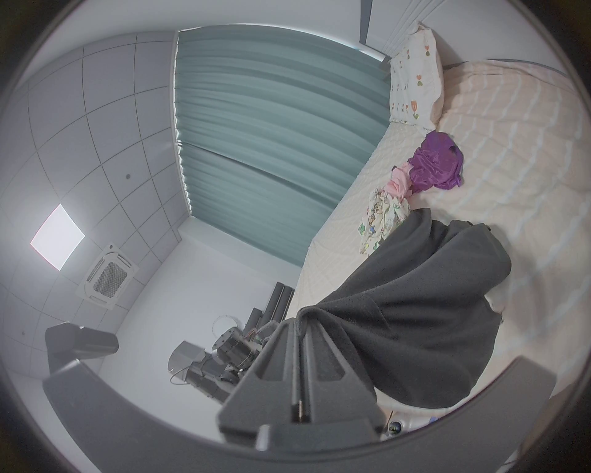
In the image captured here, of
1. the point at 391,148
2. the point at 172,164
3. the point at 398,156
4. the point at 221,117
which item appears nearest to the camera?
the point at 398,156

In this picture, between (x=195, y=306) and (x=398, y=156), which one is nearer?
(x=398, y=156)

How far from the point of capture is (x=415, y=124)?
50.0 cm

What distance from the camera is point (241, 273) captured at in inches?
126.01

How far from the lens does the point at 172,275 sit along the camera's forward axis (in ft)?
9.043

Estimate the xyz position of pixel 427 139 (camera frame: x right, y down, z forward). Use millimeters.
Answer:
(424, -311, 366)

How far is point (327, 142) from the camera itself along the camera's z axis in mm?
1481

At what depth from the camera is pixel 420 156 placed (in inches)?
14.72

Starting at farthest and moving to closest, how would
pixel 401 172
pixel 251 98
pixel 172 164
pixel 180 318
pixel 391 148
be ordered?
1. pixel 180 318
2. pixel 172 164
3. pixel 251 98
4. pixel 391 148
5. pixel 401 172

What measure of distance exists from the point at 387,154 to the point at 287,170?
1.272 m

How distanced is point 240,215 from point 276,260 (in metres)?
1.190

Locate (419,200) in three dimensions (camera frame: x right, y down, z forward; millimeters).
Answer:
(395, -117, 422)

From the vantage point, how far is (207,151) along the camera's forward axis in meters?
1.922

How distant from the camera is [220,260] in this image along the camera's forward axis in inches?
126.22

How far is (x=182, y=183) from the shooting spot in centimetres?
252.7

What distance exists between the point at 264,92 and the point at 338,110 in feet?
2.508

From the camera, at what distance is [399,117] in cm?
66.8

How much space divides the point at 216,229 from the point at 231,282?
1185 millimetres

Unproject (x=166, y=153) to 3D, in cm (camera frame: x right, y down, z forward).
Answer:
(-196.4, -127.3, 184.1)

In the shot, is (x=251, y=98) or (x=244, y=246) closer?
(x=251, y=98)

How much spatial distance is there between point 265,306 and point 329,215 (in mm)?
2151

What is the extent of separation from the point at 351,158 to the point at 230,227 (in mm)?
2538

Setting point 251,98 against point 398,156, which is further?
point 251,98
